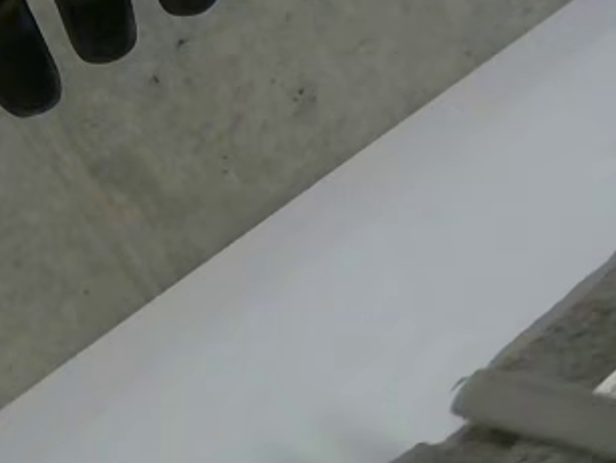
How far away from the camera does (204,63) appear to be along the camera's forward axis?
69.7 centimetres

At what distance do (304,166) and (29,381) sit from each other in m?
0.306

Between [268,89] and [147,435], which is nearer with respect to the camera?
[147,435]

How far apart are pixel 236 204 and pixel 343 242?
0.200m

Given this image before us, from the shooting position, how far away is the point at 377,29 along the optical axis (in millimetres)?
771

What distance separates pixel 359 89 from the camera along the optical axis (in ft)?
2.510

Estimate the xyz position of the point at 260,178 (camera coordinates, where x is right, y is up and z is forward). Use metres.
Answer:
(-0.042, 0.047, 0.724)

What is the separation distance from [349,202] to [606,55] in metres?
0.228

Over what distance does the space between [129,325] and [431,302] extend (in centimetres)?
33.7

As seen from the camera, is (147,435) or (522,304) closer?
(522,304)

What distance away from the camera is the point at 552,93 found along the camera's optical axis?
0.595m

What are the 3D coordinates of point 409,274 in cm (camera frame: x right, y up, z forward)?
(5.6, -2.4, 43.3)

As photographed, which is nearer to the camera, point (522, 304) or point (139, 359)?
point (522, 304)

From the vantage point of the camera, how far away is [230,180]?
2.334 ft

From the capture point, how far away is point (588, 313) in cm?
29.4

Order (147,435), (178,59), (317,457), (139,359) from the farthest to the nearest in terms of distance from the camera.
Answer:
(178,59) > (139,359) > (147,435) > (317,457)

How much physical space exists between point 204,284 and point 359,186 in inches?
5.90

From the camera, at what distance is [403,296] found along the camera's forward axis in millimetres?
411

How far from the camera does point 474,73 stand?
0.806m

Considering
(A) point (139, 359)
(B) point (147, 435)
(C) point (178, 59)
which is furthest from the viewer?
(C) point (178, 59)

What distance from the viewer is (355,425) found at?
324mm

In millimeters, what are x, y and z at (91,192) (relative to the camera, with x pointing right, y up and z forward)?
(-177, 31, 658)

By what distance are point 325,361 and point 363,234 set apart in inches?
6.28
